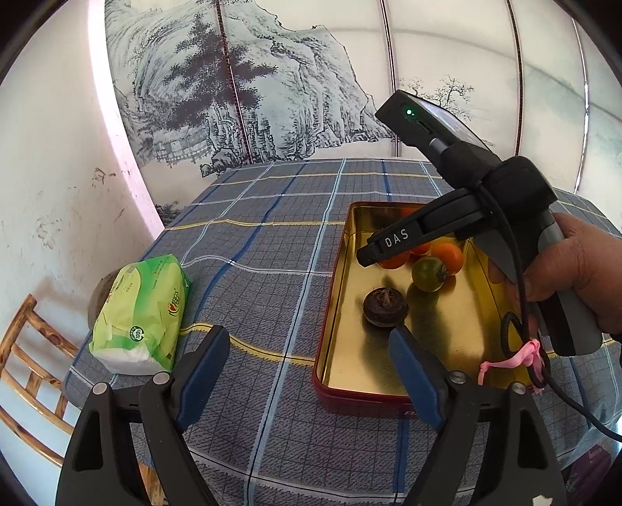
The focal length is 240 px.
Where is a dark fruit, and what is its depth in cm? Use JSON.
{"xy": [385, 308], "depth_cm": 19.5}
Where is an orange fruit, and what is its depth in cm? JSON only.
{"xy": [452, 257], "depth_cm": 22.3}
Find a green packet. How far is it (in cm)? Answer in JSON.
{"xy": [139, 320], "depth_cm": 18.4}
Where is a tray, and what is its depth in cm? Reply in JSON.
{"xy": [456, 322], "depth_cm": 19.6}
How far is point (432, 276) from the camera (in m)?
0.210
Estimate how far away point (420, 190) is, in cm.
41.6
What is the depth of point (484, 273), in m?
0.232
